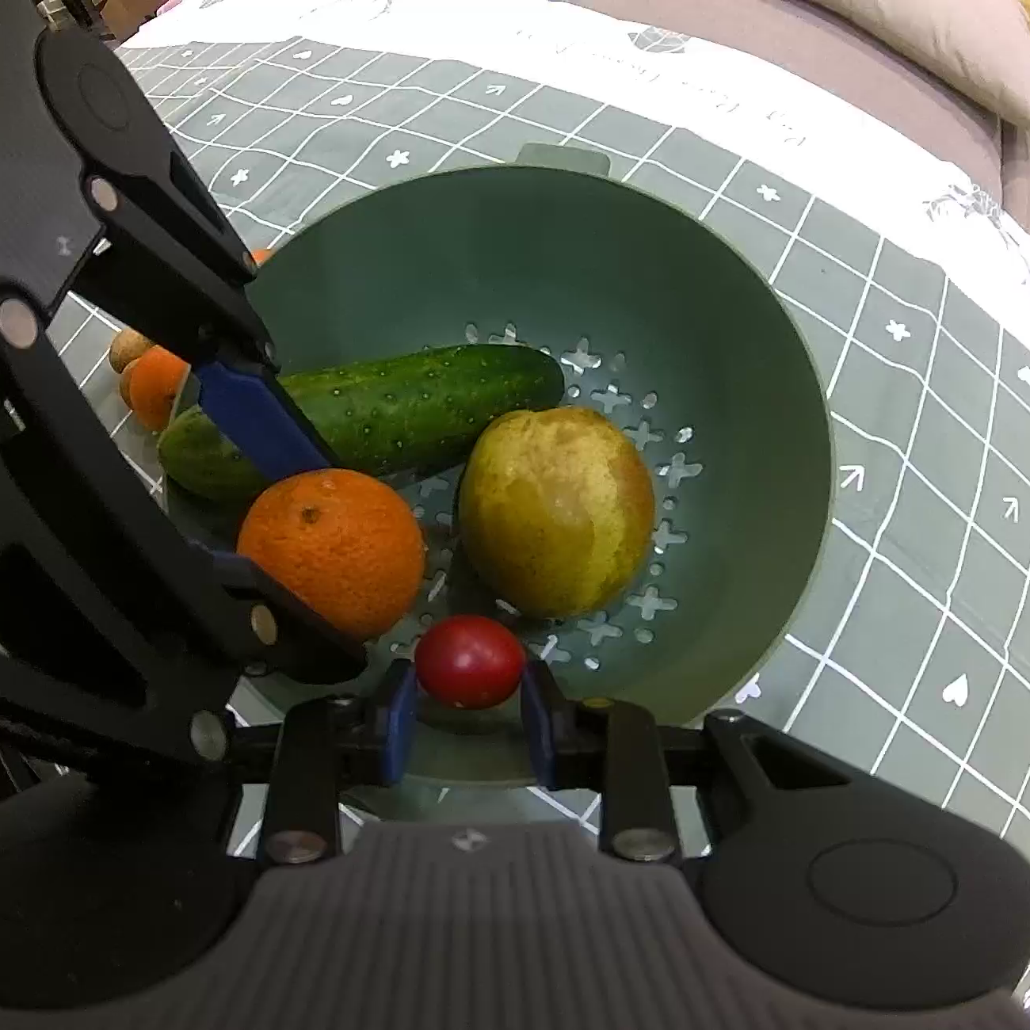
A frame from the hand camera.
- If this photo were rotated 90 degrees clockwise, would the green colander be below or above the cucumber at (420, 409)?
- Below.
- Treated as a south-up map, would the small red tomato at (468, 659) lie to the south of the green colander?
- No.
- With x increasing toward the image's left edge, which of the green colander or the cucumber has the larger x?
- The cucumber.
